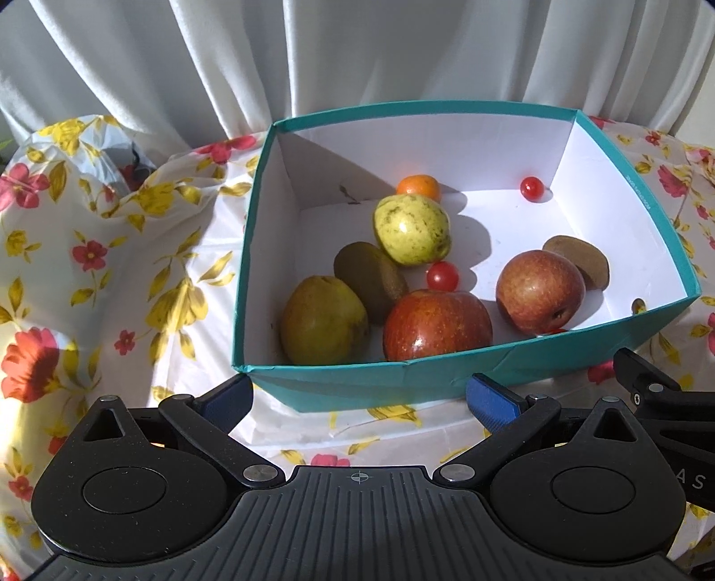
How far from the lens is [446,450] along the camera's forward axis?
0.207m

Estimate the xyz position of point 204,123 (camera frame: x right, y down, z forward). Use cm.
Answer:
(-21.6, -24.1, 38.9)

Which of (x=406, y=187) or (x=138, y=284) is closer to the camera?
(x=406, y=187)

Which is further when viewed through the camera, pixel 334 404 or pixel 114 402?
pixel 334 404

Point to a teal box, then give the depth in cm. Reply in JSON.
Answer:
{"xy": [447, 376], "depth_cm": 16.0}

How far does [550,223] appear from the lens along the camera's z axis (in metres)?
0.293

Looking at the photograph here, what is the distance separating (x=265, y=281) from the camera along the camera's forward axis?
20.2 cm

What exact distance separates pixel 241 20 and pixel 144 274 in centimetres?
30.5

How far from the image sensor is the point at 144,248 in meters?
0.331

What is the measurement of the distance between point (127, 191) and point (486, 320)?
1.553ft

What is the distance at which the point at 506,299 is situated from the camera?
21.7 centimetres

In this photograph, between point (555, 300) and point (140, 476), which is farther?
point (555, 300)

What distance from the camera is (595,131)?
0.695 feet

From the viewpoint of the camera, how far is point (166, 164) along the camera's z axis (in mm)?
354

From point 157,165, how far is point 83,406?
356mm

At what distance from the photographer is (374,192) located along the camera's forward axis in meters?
0.319

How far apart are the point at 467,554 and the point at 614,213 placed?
0.957ft

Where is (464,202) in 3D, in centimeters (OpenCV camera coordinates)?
(10.6, -9.3, 31.4)
